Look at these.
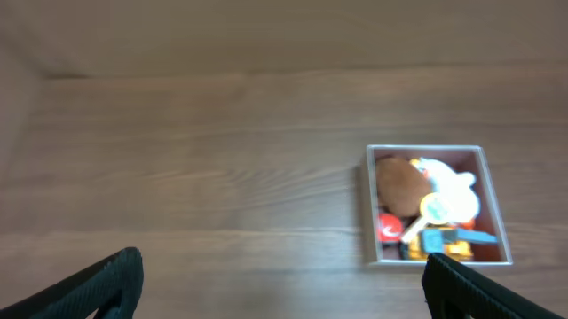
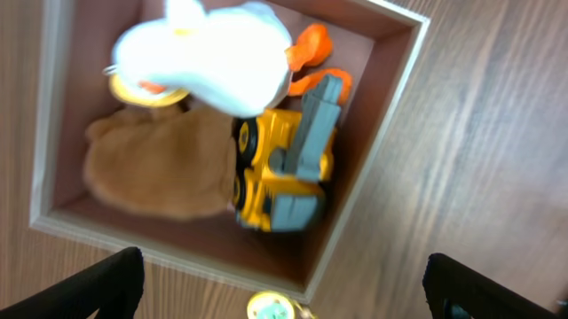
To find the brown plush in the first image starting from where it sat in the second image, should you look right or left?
right

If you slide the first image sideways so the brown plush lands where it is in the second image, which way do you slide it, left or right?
left

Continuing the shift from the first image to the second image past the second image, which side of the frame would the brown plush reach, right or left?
left

